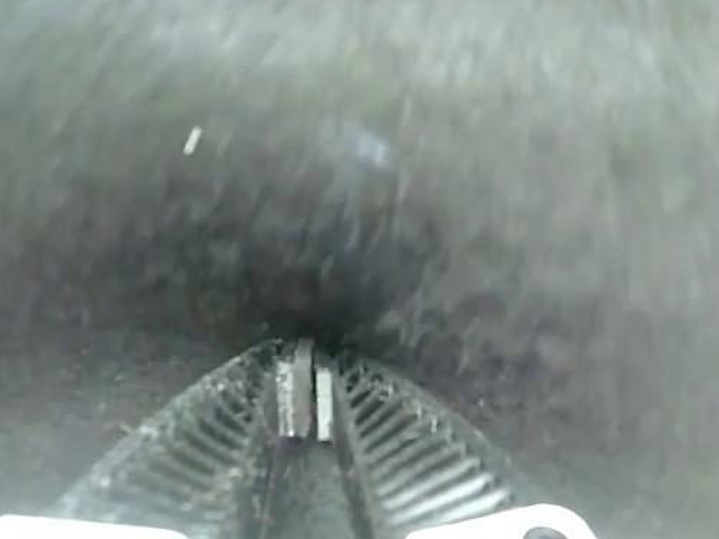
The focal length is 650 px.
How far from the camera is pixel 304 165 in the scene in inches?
4.77

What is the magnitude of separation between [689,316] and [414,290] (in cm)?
5.4

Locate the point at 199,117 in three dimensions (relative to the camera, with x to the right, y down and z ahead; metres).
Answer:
(-0.029, -0.028, 0.118)

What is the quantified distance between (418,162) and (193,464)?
6.5 cm

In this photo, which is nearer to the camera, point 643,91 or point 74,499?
point 74,499

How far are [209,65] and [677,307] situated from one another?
10.0 centimetres

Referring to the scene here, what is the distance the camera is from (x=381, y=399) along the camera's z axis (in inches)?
4.30

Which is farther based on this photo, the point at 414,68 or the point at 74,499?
the point at 414,68

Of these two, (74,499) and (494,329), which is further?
(494,329)

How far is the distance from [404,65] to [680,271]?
0.218 ft

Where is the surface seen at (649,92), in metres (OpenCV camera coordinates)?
(0.053, -0.032, 0.118)

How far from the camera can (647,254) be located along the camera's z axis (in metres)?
0.125

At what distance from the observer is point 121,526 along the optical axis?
8.0 cm

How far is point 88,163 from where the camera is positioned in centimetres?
12.0

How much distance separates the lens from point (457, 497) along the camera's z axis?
9.1 cm

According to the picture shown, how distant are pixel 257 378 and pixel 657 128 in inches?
3.37

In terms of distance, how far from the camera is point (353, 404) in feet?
0.355

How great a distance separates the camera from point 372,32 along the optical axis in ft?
0.379

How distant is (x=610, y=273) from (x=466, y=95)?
0.044 metres

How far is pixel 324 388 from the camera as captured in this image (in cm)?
11.8

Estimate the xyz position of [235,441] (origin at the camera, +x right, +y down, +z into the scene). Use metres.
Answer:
(-0.019, 0.026, 0.099)
